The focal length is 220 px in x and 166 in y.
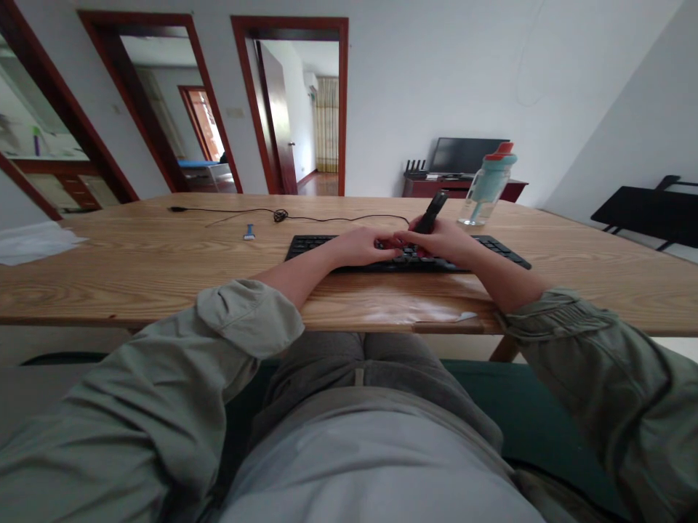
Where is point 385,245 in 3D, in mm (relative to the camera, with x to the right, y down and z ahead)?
(60, -36, 370)

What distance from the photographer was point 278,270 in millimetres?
273

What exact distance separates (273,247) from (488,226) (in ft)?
1.816

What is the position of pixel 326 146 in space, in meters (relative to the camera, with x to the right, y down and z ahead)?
(-0.537, -3.671, 5.334)

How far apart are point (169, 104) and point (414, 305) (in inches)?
271.77

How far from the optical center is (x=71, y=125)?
1608 mm

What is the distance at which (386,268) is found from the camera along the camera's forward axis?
0.386 metres

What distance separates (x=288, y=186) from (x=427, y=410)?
10.220 ft

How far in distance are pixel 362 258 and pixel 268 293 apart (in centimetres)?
14.2

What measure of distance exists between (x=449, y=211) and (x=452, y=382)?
565 millimetres

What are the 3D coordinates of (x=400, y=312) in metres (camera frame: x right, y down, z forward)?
(0.065, 0.087, 0.290)

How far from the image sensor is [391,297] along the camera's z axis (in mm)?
318

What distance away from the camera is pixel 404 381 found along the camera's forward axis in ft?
1.321

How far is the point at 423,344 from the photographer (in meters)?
0.543

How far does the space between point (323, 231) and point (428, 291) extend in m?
0.306

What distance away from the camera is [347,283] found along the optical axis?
350mm

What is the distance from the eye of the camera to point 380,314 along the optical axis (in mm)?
288

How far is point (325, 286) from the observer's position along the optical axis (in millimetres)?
342
